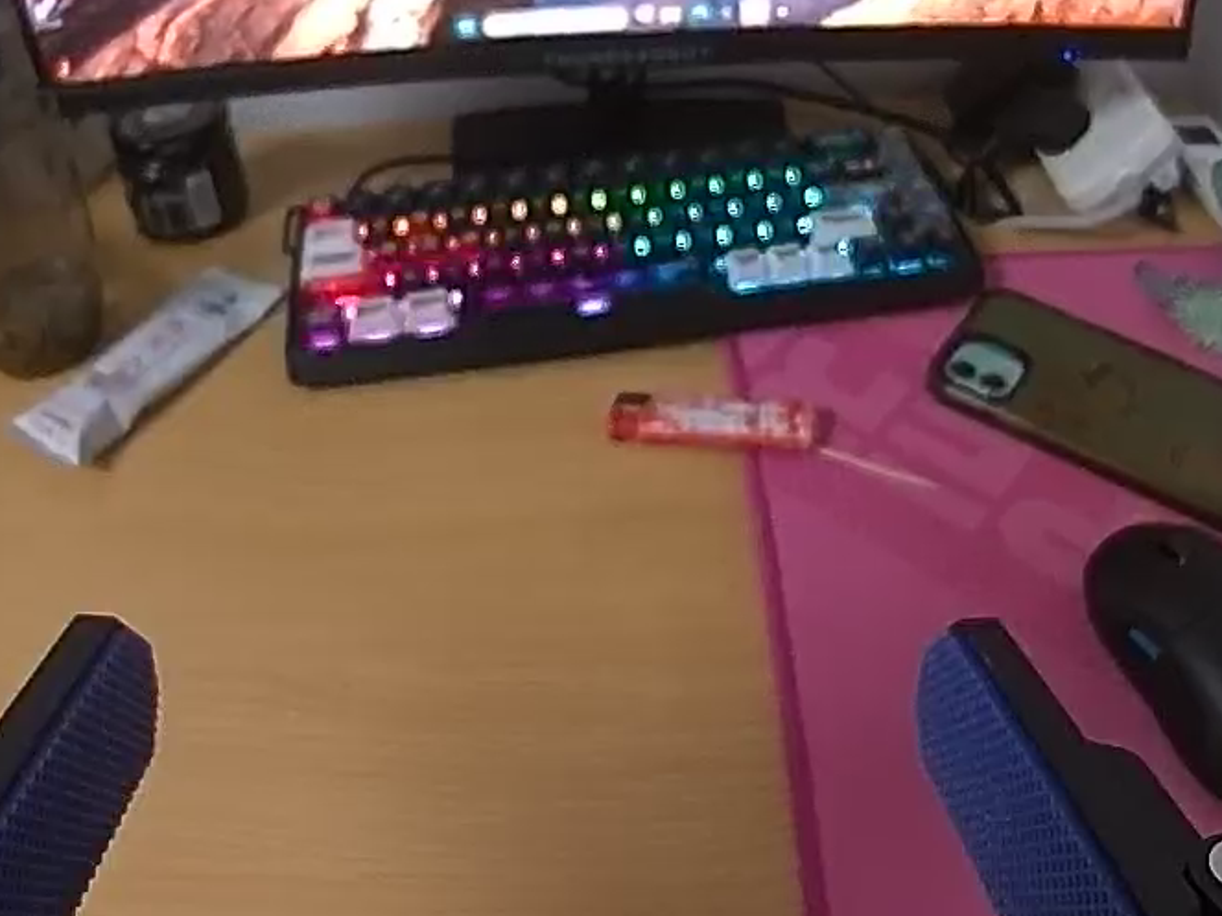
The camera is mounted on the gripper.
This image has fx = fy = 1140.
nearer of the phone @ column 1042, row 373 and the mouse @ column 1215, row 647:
the mouse
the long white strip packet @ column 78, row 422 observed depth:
45.8cm
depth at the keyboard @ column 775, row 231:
50.7cm
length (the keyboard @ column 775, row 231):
30.6cm
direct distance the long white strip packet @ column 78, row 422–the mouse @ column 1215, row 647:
44.4cm
